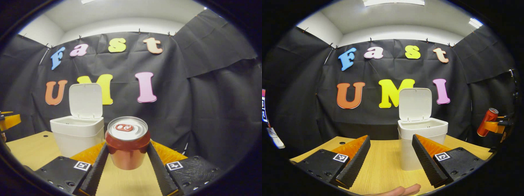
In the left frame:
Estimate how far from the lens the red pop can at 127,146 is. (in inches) approximately 3.7 inches
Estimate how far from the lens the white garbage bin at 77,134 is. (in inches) approximately 9.5 inches
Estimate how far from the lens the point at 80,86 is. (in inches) approximately 17.0 inches
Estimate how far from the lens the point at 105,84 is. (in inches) approximately 31.7 inches
